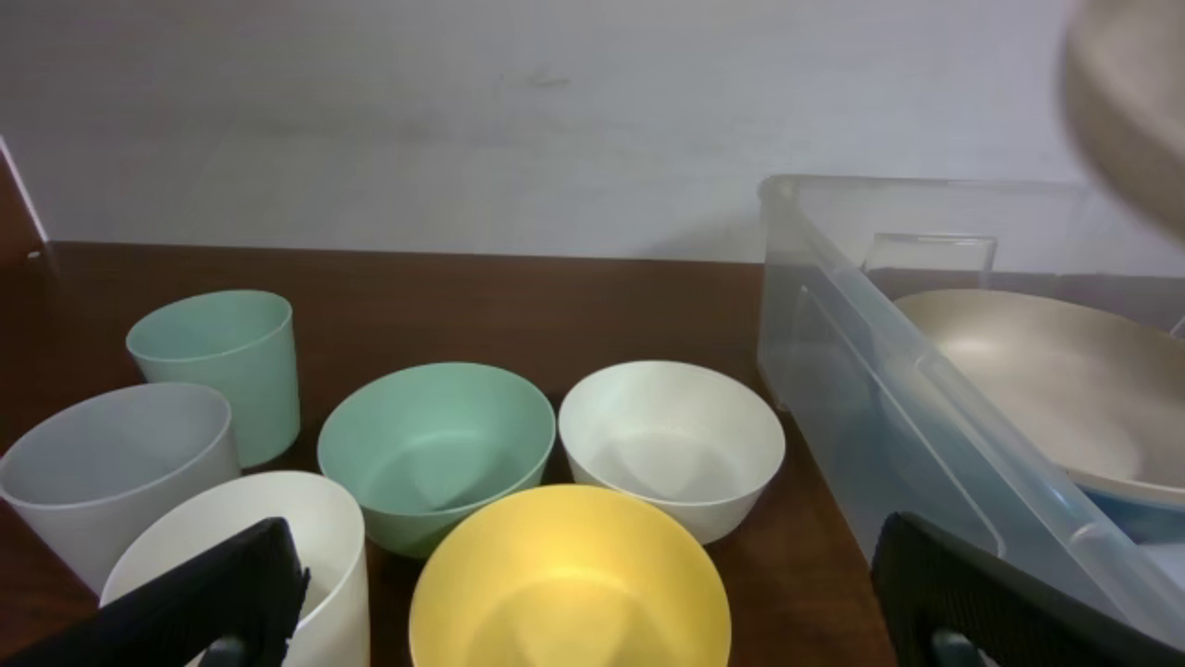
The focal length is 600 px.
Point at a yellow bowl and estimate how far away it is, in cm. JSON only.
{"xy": [569, 582], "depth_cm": 28.3}
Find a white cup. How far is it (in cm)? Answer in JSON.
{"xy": [130, 453], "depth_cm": 27.5}
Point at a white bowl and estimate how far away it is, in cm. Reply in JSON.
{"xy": [673, 436], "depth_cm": 37.9}
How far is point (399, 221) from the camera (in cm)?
60.7
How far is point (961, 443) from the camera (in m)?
0.20
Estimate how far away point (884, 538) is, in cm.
9.4
